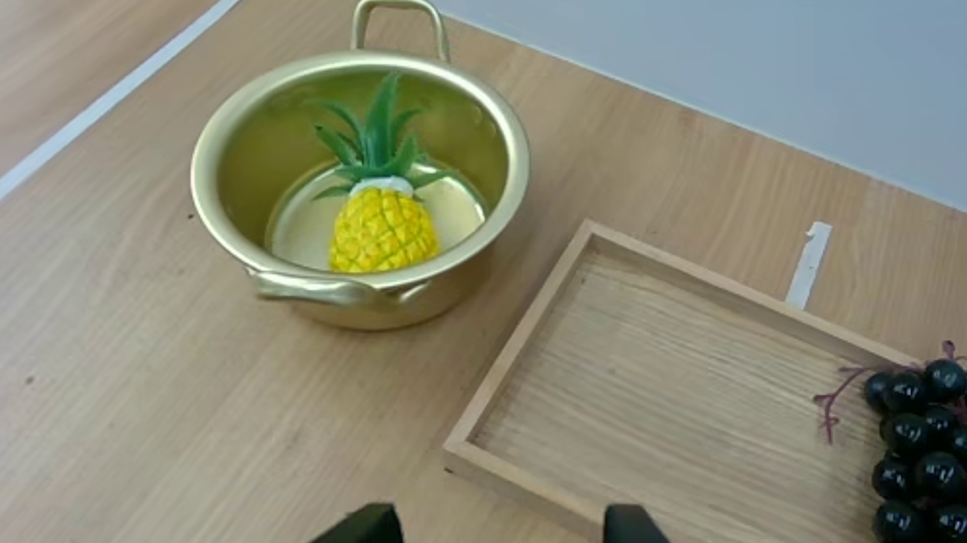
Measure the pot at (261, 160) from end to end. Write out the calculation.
True span ≈ 15.9 cm
Edge pixels: (282, 67), (458, 300)
Span in pixels = √((458 - 282)² + (300 - 67)²) = 292 px
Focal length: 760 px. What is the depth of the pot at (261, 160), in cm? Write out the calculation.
Depth = focal length · true span / span in pixels = 760 · 15.9 / 292 = 41.4 cm
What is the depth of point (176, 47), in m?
0.513
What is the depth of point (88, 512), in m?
0.344
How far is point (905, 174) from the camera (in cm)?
49.9
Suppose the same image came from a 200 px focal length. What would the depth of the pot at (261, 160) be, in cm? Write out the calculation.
Depth = focal length · true span / span in pixels = 200 · 15.9 / 292 = 10.9 cm
